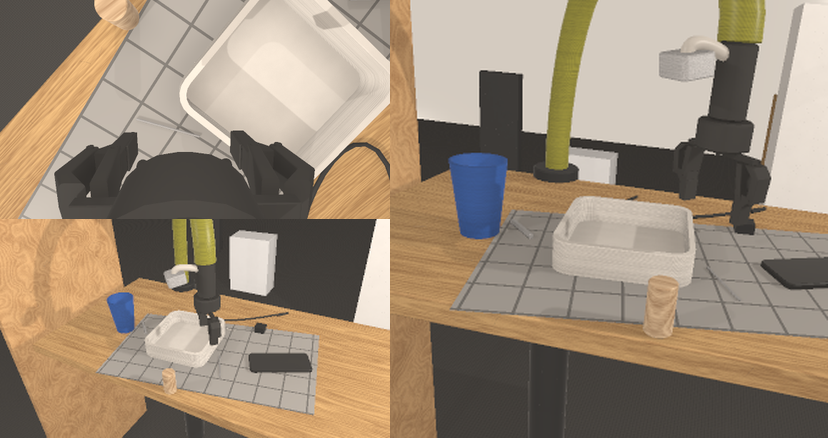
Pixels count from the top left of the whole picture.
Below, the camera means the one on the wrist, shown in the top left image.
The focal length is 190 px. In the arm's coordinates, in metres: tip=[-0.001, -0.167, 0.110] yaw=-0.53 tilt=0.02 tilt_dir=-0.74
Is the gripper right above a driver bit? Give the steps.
Driver bit: pixel (168, 128)
Spot straight below the gripper: (182, 111)
Gap right in the image ≈ -0.018 m
Gap up in the image ≈ -0.020 m
Image right, in the arm's axes = (cos(yaw), sin(yaw)) = (cos(-0.53), sin(-0.53)) = (0.863, -0.506)
Image up, in the arm's axes = (-sin(yaw), cos(yaw)) = (0.506, 0.863)
Move = gap right × image right + gap up × image up = -0.018 × (0.863, -0.506) + (-0.020) × (0.506, 0.863) = (-0.026, -0.008) m
Goal = tip + move = (-0.001, -0.167) + (-0.026, -0.008) = (-0.027, -0.175) m
Distance to move = √((-0.026)² + (-0.008)²) = 0.027 m
Lined up (within 0.02 m)? 0.027 ≥ 0.02, so no
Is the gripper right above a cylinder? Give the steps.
Cylinder: pixel (115, 8)
Spot straight below the gripper: (182, 111)
Gap right in the image ≈ -0.057 m
Gap up in the image ≈ 0.111 m
Image right, in the arm's axes = (cos(yaw), sin(yaw)) = (cos(-0.53), sin(-0.53)) = (0.863, -0.506)
Image up, in the arm's axes = (-sin(yaw), cos(yaw)) = (0.506, 0.863)
Move = gap right × image right + gap up × image up = -0.057 × (0.863, -0.506) + 0.111 × (0.506, 0.863) = (0.007, 0.125) m
Goal = tip + move = (-0.001, -0.167) + (0.007, 0.125) = (0.006, -0.042) m
Distance to move = √(0.007² + 0.125²) = 0.125 m
Lined up (within 0.02 m)? 0.125 ≥ 0.02, so no
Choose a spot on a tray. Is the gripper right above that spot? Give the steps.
Tray: pixel (290, 74)
Spot straight below the gripper: (182, 111)
Gap right in the image ≈ 0.134 m
Gap up in the image ≈ 0.045 m
Image right, in the arm's axes = (cos(yaw), sin(yaw)) = (cos(-0.53), sin(-0.53)) = (0.863, -0.506)
Image up, in the arm's axes = (-sin(yaw), cos(yaw)) = (0.506, 0.863)
Move = gap right × image right + gap up × image up = 0.134 × (0.863, -0.506) + 0.045 × (0.506, 0.863) = (0.138, -0.029) m
Goal = tip + move = (-0.001, -0.167) + (0.138, -0.029) = (0.137, -0.196) m
Distance to move = √(0.138² + (-0.029)²) = 0.141 m
Lined up (within 0.02 m)? 0.141 ≥ 0.02, so no
